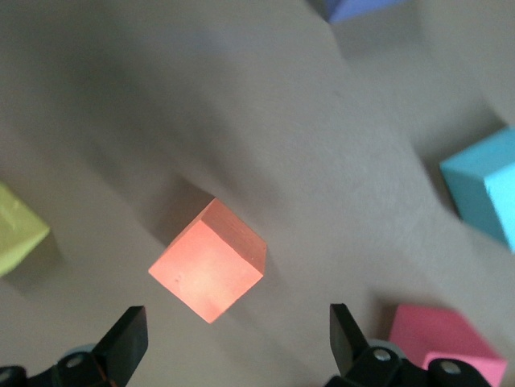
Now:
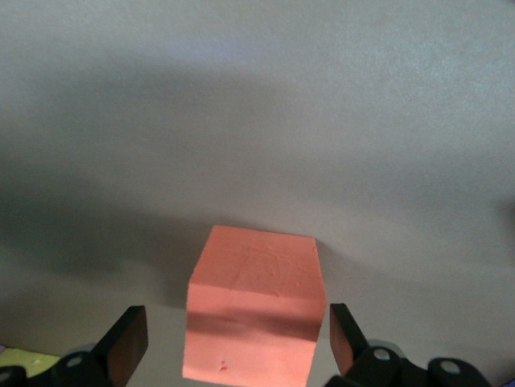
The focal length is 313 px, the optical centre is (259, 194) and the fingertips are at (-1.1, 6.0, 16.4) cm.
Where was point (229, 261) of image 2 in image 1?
[221, 223]
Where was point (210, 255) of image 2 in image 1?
[210, 211]
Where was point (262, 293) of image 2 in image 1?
[235, 251]
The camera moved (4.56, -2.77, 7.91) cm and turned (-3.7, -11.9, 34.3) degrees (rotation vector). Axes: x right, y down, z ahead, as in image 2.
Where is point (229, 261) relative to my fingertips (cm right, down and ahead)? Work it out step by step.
Match in image 1: (221, 223)
Lens distortion: small
Corrected for the turn = (221, 223) rotated by (3.7, 11.9, -34.3) degrees = (300, 201)
Disparity in x = 300 - 229 = 71 px
Pixels from centre = 300 - 259 = 41 px
Depth = (focal length · move right - pixels from centre · move ahead) / disparity = (313 · 4.56 - 41 · 7.91) / 71 = (1427.28 - 324.31) / 71 = 1102.97 / 71 = 15.5 cm
Right of the camera = (x - centre x) · depth / focal length = (229 - 259) · 15.5 / 313 = -1.5 cm
Down from the camera = (y - centre y) · depth / focal length = (261 - 194) · 15.5 / 313 = 3.3 cm
From the fingertips = (right, down, depth) - fingertips = (-1.5, 3.3, 15.5) - (-1.1, 6.0, 16.4) = (-0.4, -2.7, -0.9) cm
Between the fingers? no
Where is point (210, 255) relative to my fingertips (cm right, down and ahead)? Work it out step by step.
Match in image 1: (210, 211)
Lens distortion: small
Corrected for the turn = (210, 211) rotated by (3.7, 11.9, -34.3) degrees = (284, 197)
Disparity in x = 284 - 210 = 74 px
Pixels from centre = 284 - 259 = 25 px
Depth = (focal length · move right - pixels from centre · move ahead) / disparity = (313 · 4.56 - 25 · 7.91) / 74 = (1427.28 - 197.75) / 74 = 1229.53 / 74 = 16.6 cm
Right of the camera = (x - centre x) · depth / focal length = (210 - 259) · 16.6 / 313 = -2.6 cm
Down from the camera = (y - centre y) · depth / focal length = (255 - 194) · 16.6 / 313 = 3.2 cm
From the fingertips = (right, down, depth) - fingertips = (-2.6, 3.2, 16.6) - (-1.1, 6.0, 16.4) = (-1.5, -2.8, 0.2) cm
Between the fingers? no
